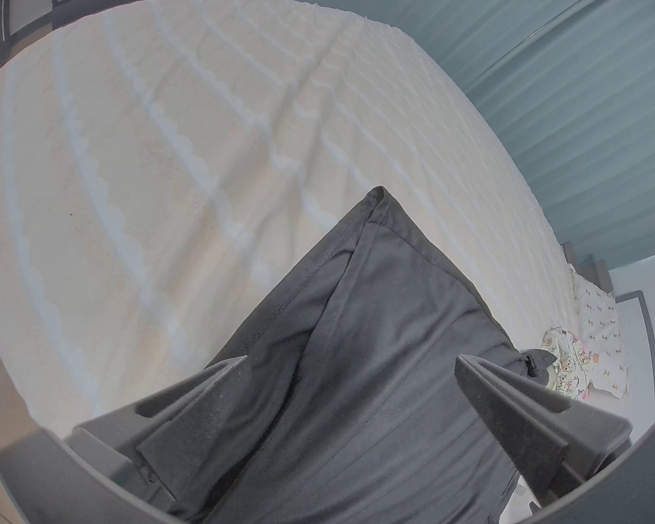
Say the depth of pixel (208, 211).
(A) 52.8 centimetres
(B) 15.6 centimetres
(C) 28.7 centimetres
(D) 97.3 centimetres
B
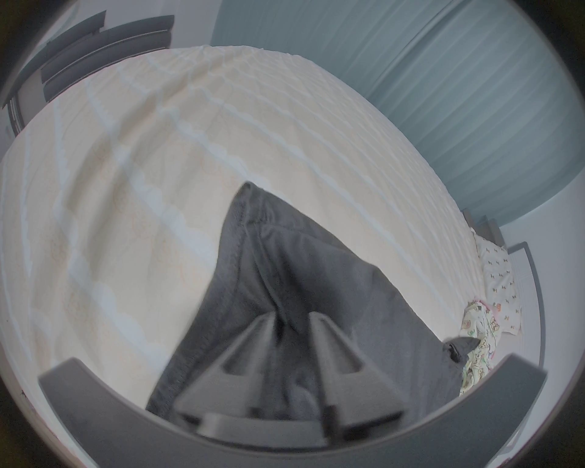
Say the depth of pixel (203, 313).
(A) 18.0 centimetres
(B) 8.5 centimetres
B
